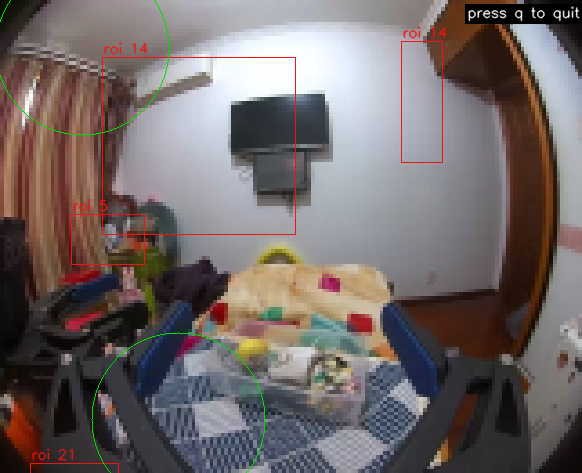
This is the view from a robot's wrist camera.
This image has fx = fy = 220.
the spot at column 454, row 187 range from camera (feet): 4.6
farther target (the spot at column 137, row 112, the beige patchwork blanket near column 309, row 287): spot at column 137, row 112
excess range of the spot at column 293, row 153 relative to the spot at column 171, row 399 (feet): 4.0
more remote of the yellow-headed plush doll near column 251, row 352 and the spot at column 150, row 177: spot at column 150, row 177
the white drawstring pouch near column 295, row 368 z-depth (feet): 1.0
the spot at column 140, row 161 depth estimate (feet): 5.7
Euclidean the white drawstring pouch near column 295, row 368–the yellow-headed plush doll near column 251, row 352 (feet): 0.2
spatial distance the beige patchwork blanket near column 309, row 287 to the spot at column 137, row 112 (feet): 7.7
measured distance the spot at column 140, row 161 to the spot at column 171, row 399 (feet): 7.1
